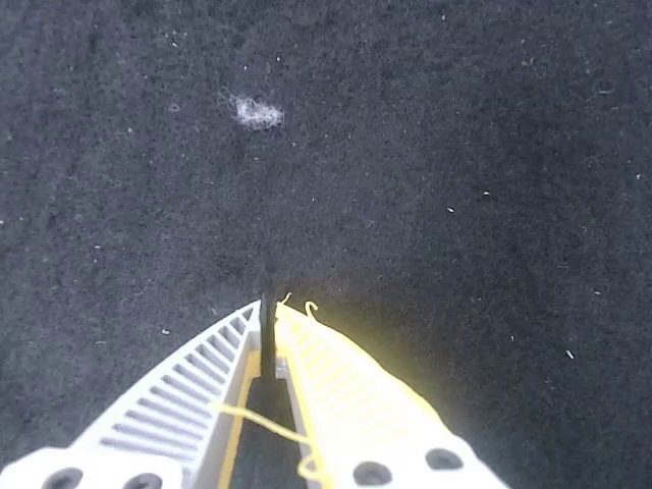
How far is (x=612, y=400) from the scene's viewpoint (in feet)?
0.46

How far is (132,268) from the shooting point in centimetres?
13.5

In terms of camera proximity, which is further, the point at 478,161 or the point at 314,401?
the point at 478,161

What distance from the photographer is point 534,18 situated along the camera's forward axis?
0.15m

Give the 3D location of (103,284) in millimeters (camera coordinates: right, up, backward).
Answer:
(-61, -13, -135)

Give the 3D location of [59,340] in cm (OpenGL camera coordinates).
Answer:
(-7.3, -2.9, -13.3)

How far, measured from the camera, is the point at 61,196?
13.6 cm

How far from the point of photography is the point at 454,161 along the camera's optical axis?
14.1cm

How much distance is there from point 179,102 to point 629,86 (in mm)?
140

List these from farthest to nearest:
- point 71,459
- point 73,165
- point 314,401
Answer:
point 73,165, point 314,401, point 71,459

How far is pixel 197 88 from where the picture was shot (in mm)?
140

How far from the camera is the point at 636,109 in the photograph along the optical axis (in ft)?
0.48

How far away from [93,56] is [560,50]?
14.4 centimetres

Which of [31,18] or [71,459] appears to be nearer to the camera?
[71,459]

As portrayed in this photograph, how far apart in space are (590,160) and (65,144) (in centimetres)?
15.9

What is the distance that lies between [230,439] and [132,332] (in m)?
0.06

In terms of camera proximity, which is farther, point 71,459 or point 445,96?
point 445,96

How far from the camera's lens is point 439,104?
0.14 metres

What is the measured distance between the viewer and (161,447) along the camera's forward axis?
0.259 ft

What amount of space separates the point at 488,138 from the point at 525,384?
2.95 inches

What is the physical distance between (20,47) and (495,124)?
14.5 cm

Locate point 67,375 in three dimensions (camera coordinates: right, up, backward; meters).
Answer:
(-0.071, -0.039, -0.133)

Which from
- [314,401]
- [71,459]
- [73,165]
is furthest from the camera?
[73,165]
